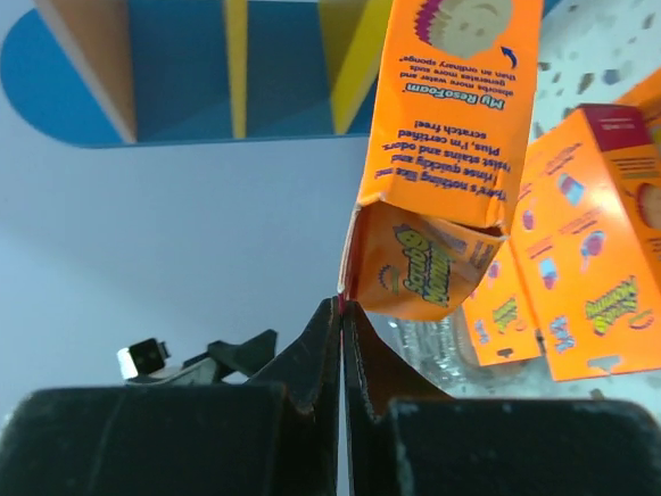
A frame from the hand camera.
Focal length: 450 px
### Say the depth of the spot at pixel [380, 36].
I'd say 40.5 cm.

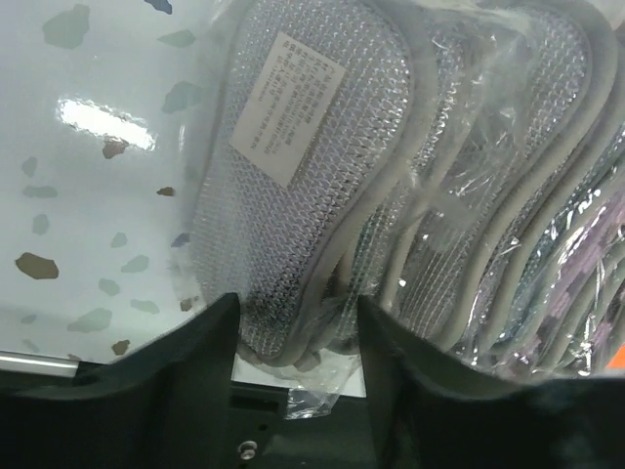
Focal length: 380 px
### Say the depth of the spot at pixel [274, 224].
I'd say 12.7 cm.

